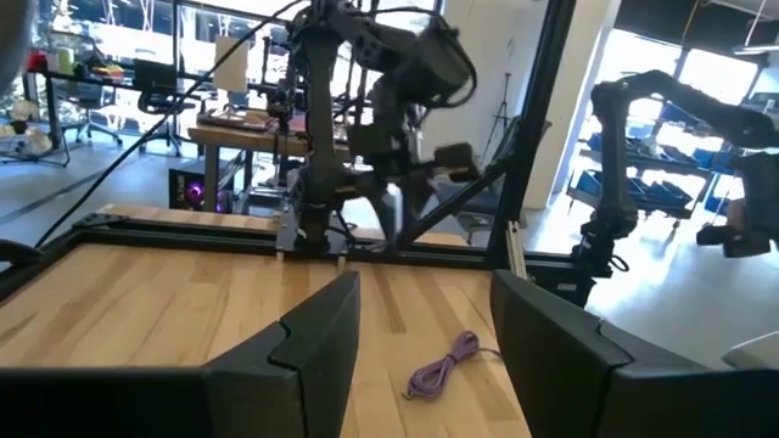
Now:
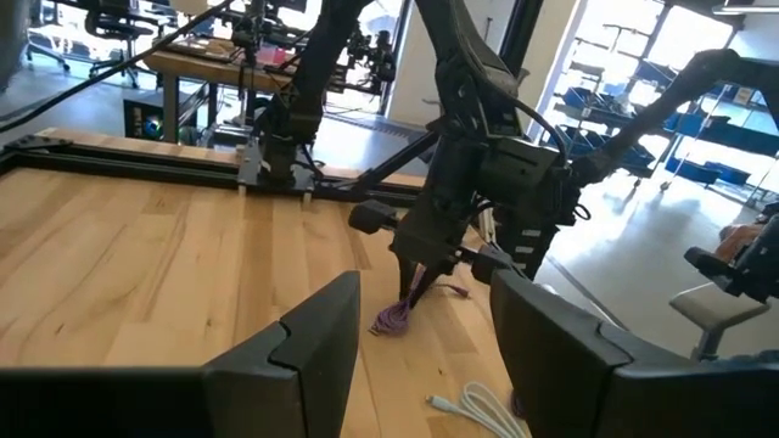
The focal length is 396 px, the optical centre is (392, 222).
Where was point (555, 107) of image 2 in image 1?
[581, 153]
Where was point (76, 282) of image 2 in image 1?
[130, 354]
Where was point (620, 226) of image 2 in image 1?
[662, 272]
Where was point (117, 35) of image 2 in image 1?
[165, 111]
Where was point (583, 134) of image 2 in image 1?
hidden
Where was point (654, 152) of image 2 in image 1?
[690, 192]
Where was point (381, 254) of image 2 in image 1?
[415, 316]
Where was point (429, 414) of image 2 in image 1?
out of view
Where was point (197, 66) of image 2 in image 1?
[236, 136]
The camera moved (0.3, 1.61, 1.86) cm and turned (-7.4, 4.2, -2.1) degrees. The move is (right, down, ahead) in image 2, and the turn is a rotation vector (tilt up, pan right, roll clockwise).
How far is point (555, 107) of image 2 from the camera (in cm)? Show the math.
Match in image 1: (581, 153)
Lens distortion: small
Without the rotation = (581, 153) rotated by (7.4, -4.2, 2.1) degrees = (555, 108)
Parallax in y = 108 - 107 = 1 px, too small to triangulate
Depth ≈ 408.0 cm
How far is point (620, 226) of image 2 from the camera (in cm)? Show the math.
Match in image 1: (662, 272)
Lens distortion: small
Without the rotation = (662, 272) rotated by (7.4, -4.2, 2.1) degrees = (618, 228)
Parallax in x = 618 - 620 = -2 px, too small to triangulate
Depth ≈ 362.0 cm
